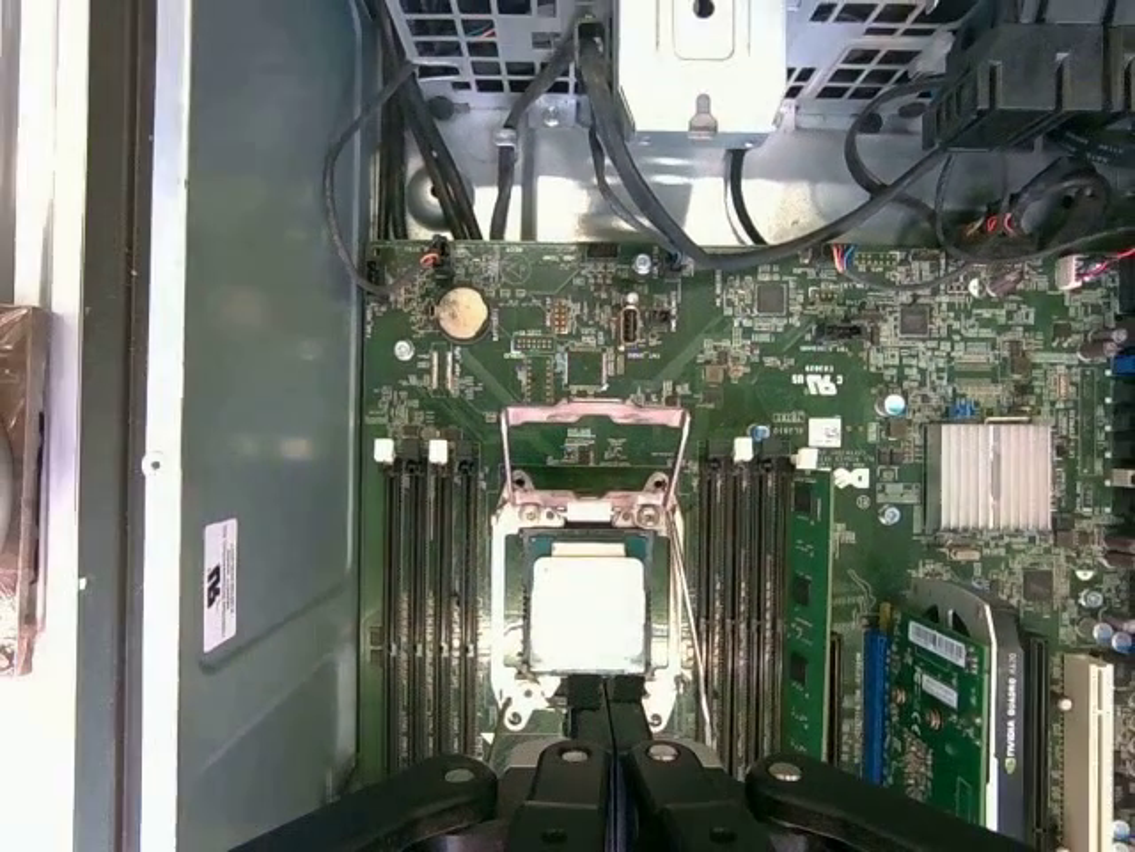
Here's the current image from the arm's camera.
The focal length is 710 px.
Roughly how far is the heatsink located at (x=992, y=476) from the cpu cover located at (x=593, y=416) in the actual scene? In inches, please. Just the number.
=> 6.2
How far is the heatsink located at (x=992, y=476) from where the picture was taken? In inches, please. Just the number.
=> 10.7
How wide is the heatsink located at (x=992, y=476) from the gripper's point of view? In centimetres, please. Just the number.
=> 4.7
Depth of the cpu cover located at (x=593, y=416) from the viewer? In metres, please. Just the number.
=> 0.284
